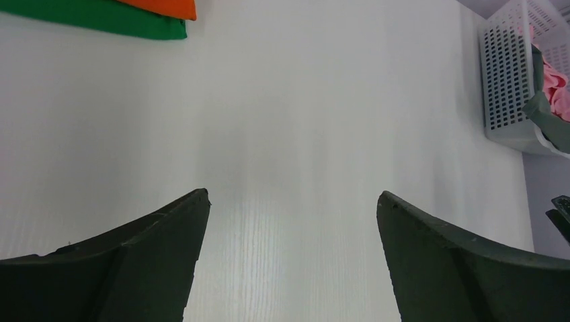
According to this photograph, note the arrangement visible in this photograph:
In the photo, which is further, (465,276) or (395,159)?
(395,159)

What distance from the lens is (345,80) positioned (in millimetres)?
430

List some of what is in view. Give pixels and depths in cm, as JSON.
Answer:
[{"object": "green shirt", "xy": [101, 17], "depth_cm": 26.6}]

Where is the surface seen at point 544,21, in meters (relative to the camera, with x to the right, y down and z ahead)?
(0.595, -0.326, 0.673)

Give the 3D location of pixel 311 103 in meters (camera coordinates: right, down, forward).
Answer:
(0.029, -0.078, 0.393)

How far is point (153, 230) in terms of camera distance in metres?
0.093

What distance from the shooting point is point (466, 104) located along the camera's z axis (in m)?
0.596

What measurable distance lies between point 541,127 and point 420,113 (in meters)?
0.229

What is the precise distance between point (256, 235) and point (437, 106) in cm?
42.5

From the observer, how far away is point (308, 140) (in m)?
0.382

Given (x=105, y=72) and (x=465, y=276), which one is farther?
(x=105, y=72)

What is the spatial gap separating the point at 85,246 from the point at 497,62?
2.514 ft

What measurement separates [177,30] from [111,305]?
0.985 ft

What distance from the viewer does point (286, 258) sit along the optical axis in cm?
34.2

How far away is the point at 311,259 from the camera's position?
0.359m

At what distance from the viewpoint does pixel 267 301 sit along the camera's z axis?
0.323 m

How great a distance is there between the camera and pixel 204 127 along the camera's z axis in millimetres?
316

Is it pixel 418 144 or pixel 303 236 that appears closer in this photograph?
pixel 303 236
